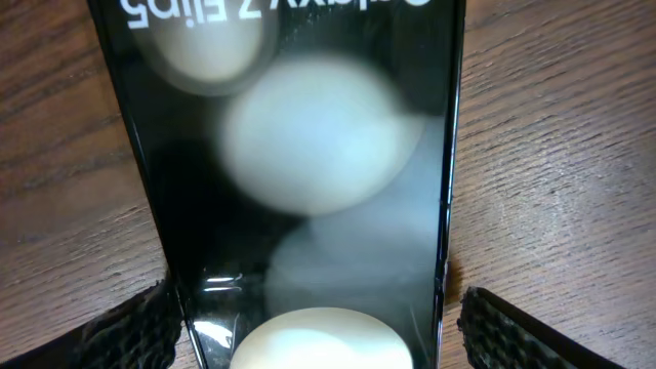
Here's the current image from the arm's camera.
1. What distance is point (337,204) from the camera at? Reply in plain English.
It's 8.3 centimetres away.
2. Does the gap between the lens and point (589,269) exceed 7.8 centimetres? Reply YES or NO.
YES
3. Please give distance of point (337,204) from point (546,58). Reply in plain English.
My estimate is 6.0 centimetres.
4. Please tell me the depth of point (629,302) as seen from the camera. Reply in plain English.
The camera is 10.6 centimetres from point (629,302).
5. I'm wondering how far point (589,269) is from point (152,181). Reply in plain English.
~12.7 centimetres
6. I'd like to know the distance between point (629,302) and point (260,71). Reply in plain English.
The distance is about 13.2 centimetres.
